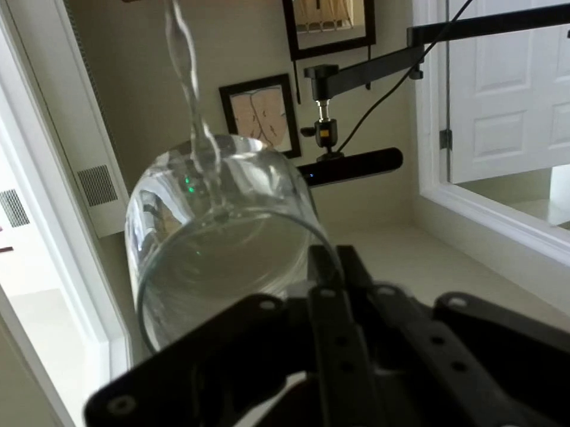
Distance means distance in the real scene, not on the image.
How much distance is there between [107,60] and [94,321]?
1.019 metres

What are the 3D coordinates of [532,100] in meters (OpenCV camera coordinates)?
(0.925, -0.425, 1.709)

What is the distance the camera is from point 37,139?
123.8 cm

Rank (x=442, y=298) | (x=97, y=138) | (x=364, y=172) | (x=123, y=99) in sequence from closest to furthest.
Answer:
(x=442, y=298), (x=364, y=172), (x=97, y=138), (x=123, y=99)

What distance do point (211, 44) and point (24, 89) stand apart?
2.578 ft

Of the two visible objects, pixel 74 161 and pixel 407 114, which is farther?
pixel 407 114

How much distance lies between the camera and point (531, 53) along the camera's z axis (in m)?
1.633

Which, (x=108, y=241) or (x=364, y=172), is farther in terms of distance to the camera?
(x=108, y=241)

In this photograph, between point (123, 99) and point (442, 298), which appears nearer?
point (442, 298)

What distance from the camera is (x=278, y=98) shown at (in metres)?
1.873

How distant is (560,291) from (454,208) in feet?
1.656

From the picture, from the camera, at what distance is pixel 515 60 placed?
164.7 centimetres

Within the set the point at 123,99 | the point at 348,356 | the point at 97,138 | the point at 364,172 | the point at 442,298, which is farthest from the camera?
the point at 123,99

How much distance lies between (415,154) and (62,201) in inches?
56.72

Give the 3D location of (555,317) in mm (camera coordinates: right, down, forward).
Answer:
(862, 334, 1456)

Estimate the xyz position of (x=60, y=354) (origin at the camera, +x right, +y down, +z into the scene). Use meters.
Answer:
(-0.875, 0.552, 1.639)

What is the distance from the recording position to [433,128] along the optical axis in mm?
1790

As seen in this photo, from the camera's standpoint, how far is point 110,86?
68.33 inches

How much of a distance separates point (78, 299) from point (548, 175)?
193.3cm

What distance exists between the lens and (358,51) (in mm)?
1843

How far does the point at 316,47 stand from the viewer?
1.818 meters

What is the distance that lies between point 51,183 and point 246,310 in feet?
4.567

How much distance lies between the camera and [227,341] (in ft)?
0.335
